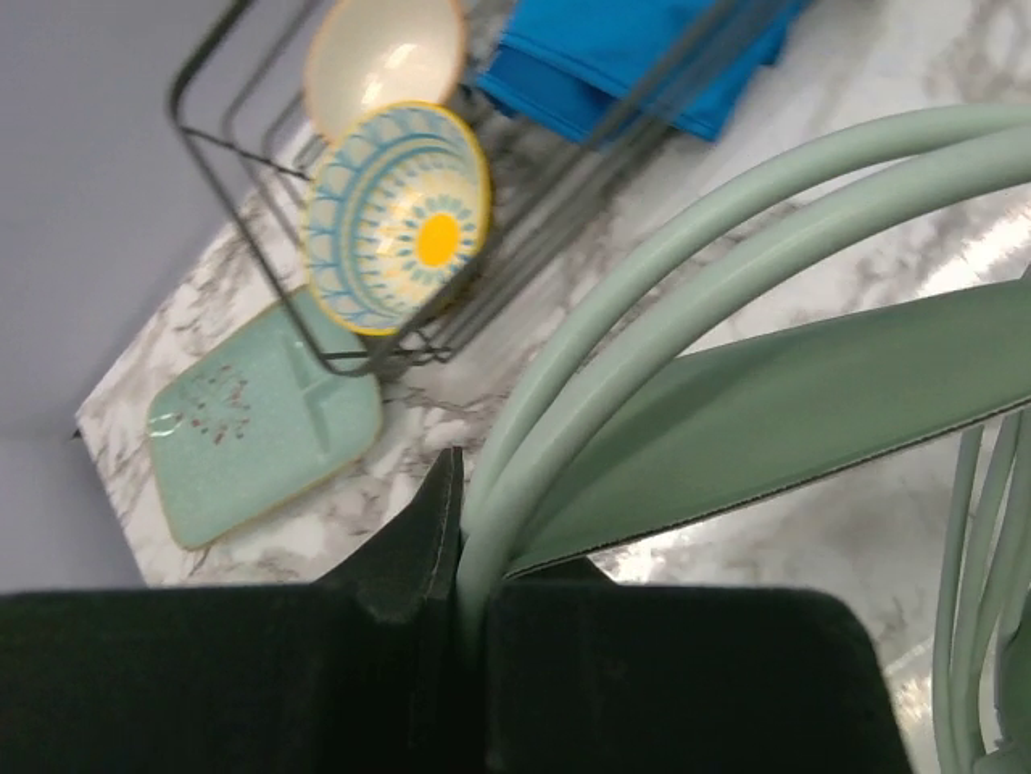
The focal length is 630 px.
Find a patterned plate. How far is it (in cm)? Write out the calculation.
Location: (398, 200)
Endpoints: (313, 292), (471, 133)
Span in pixels = √((471 - 313)² + (292 - 133)²) = 224 px
Real span ≈ 12.2 cm
Depth = focal length · real span / span in pixels = 630 · 12.2 / 224 = 34.3 cm
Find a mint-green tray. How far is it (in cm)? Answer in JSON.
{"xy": [255, 423], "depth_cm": 47.5}
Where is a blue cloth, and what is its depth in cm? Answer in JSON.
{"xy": [571, 57], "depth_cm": 30.6}
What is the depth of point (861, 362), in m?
0.088
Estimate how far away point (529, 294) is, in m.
0.400
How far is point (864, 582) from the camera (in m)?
0.306
